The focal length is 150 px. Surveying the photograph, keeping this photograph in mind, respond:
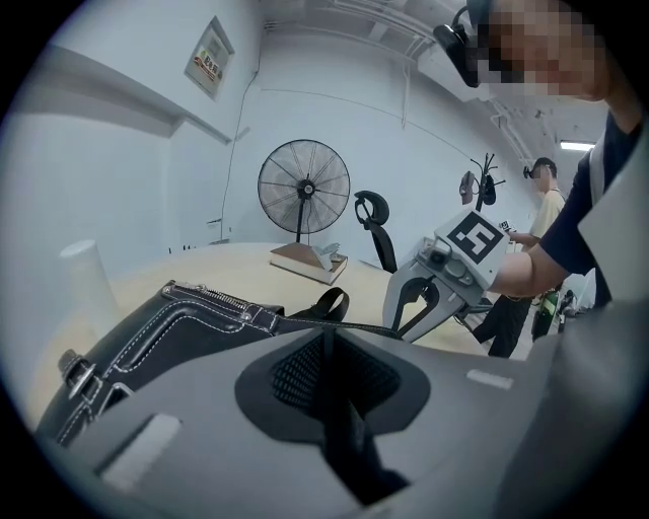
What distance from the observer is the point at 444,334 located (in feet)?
0.940

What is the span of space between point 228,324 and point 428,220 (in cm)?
220.2

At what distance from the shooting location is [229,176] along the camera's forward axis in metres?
1.243

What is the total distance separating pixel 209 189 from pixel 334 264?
1.296 metres

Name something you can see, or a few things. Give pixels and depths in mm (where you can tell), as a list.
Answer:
- standing person (548, 219)
- floor fan (304, 188): 1210 mm

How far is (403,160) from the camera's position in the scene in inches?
58.32

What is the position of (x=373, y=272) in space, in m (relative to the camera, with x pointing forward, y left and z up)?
(0.571, -0.180, -0.065)

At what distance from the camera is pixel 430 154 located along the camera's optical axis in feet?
4.840

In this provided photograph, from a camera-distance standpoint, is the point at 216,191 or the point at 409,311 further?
the point at 216,191

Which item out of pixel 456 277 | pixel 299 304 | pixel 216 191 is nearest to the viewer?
pixel 456 277

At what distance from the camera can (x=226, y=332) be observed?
104mm

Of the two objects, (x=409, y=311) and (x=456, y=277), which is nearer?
(x=456, y=277)

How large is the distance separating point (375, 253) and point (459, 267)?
170.9cm

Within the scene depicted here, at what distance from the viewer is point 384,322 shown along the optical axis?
0.170 metres

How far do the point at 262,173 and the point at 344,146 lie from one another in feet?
2.895

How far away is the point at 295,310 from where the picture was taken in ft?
1.037

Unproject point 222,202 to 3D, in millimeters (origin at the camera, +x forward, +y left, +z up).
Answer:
(1241, 988, 505)

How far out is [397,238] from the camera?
1775 mm
